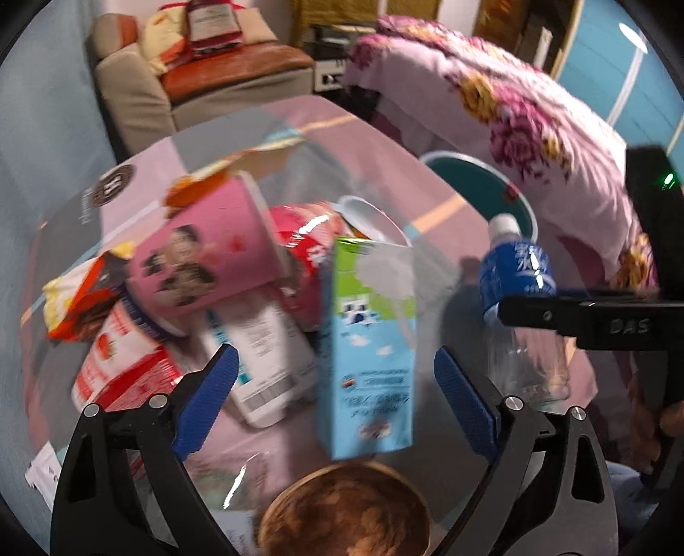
[request] Which object has the greater depth, the spot at (263,211) or the spot at (279,103)? Answer in a sentence.
[reply] That would be the spot at (279,103).
[request] i need the depth for the spot at (242,104)
Tell me briefly.
[reply] Maybe 88 centimeters.
[request] Does the camera see the spot at (448,161) from a shorter distance than the spot at (347,328)? Reply YES or NO.
[reply] NO
